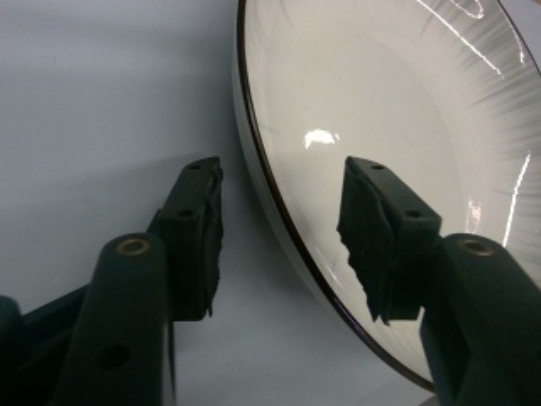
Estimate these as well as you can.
**Question:** Depth to the desk at (x=26, y=110), please. Answer in mm.
**Answer:** 85 millimetres.

**Question:** Depth to the plate at (x=423, y=127), please. Answer in mm.
**Answer:** 178 millimetres.

**Question:** Depth to pixel (x=464, y=183), please. Answer in mm.
**Answer:** 186 millimetres.

**Question:** Depth to pixel (x=174, y=149), please. Answer in mm.
**Answer:** 105 millimetres.

**Question:** Depth to pixel (x=212, y=126), please. Answer in mm.
**Answer:** 114 millimetres.

